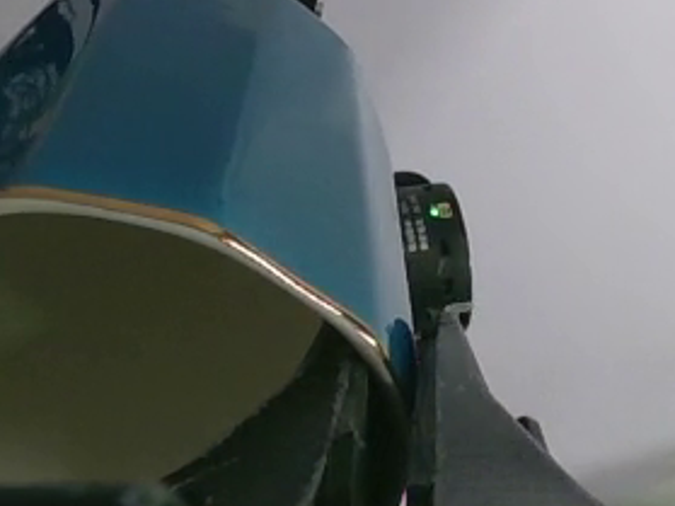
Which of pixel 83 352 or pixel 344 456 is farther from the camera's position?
pixel 83 352

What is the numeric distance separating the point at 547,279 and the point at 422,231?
21.65 inches

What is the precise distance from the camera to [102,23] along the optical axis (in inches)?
6.21

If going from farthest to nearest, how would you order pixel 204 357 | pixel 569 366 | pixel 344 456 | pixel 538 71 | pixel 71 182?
1. pixel 569 366
2. pixel 538 71
3. pixel 204 357
4. pixel 71 182
5. pixel 344 456

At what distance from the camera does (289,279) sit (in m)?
0.118

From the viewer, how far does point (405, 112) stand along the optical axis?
80.2 cm

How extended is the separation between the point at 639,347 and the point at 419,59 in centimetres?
35.2

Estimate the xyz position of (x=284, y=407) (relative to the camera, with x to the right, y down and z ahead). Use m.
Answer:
(-0.005, 0.016, 0.102)

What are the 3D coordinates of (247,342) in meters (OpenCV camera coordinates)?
(-0.016, 0.016, 0.179)

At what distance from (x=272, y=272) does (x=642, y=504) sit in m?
0.932

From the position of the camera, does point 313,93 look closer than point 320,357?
No

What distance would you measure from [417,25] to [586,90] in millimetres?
159

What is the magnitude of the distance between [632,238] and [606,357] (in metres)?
0.121

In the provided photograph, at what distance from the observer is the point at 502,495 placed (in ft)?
0.256

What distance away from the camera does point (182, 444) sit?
17.6cm

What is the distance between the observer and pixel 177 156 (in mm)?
125

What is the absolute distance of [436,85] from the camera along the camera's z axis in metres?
0.793

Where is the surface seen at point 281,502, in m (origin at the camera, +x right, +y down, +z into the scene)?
(-0.004, 0.020, 0.076)

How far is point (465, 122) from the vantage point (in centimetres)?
80.6

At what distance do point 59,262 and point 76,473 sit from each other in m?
0.036

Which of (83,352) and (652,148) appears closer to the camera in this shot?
(83,352)

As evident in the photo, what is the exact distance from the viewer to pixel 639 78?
2.608ft

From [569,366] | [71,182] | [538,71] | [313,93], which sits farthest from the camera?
[569,366]
